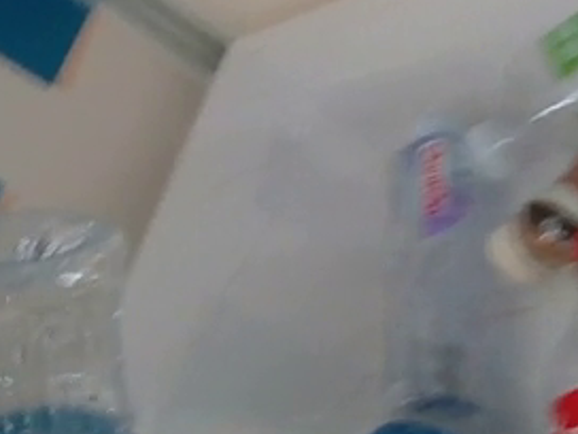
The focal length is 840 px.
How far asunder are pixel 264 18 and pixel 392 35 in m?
0.22

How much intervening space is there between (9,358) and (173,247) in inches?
19.90

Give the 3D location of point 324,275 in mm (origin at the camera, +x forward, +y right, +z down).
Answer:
(556, 23, 38)

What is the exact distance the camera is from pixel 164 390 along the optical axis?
25.42 inches

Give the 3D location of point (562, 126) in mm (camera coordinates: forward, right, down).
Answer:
(403, 133, -44)

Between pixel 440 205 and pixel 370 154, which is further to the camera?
pixel 370 154

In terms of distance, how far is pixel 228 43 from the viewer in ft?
2.94

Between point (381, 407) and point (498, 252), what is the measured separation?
0.11 m

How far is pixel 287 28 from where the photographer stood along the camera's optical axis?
2.566 ft

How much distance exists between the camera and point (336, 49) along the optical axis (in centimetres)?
68.7

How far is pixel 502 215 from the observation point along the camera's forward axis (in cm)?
42.1

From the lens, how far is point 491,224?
42.0cm

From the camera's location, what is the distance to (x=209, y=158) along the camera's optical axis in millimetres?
780

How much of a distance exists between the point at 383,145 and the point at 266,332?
151 millimetres

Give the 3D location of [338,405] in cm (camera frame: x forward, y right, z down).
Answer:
(48.7, 2.9, 10.8)

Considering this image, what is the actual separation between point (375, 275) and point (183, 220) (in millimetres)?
286

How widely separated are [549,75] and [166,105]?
56.0cm

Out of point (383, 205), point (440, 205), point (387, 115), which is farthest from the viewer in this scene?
point (387, 115)

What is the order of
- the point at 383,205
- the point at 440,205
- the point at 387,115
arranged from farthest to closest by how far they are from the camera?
the point at 387,115 > the point at 383,205 > the point at 440,205

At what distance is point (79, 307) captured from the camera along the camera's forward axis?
25.2cm

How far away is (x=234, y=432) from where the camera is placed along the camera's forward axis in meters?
0.55
